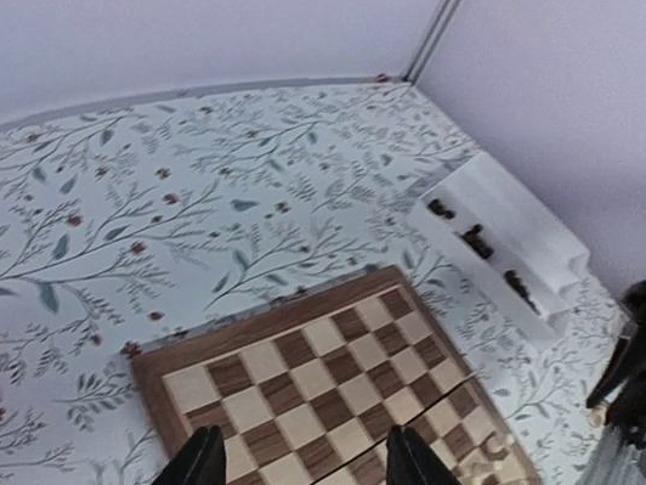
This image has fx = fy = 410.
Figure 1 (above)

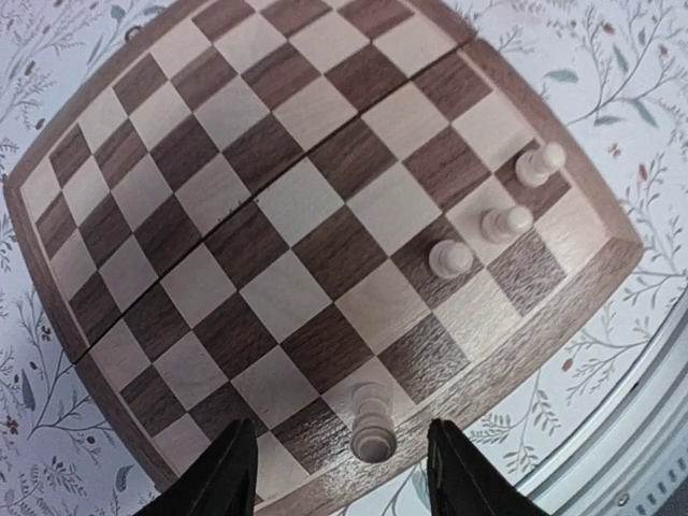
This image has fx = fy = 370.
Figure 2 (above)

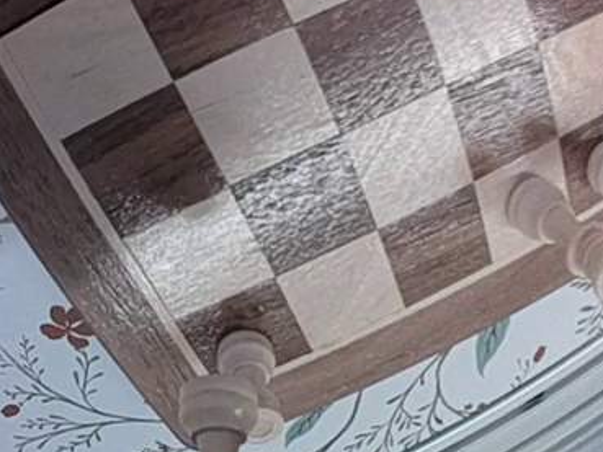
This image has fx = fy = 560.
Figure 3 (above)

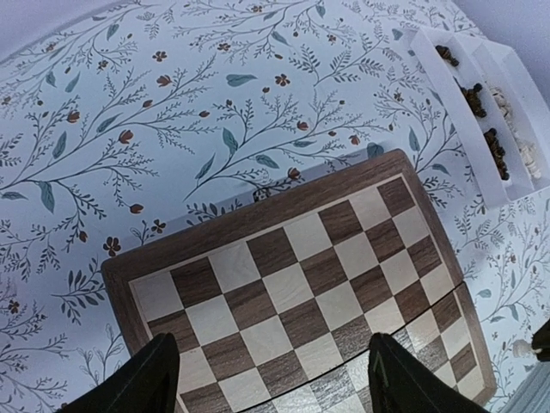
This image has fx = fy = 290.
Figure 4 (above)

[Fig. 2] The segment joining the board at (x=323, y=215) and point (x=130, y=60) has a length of 15.4 centimetres.
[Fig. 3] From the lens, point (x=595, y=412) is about 25.6 centimetres away.
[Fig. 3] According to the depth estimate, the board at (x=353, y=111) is 13.5 centimetres from the camera.
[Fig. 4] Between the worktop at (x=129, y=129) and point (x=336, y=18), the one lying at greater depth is point (x=336, y=18).
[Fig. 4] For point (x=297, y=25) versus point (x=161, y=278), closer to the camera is point (x=161, y=278).
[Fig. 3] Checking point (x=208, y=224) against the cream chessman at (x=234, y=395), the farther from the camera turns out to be point (x=208, y=224).
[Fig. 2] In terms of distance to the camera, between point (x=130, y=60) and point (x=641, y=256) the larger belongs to point (x=130, y=60).
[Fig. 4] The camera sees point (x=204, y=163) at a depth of 25.6 centimetres.
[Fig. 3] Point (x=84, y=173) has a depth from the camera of 12.6 centimetres.
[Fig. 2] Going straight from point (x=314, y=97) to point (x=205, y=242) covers 8.4 centimetres.
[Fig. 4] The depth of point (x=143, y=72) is 27.7 centimetres.
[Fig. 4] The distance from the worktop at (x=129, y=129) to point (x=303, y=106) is 17.7 centimetres.
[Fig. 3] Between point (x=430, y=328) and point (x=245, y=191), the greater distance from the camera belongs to point (x=430, y=328).
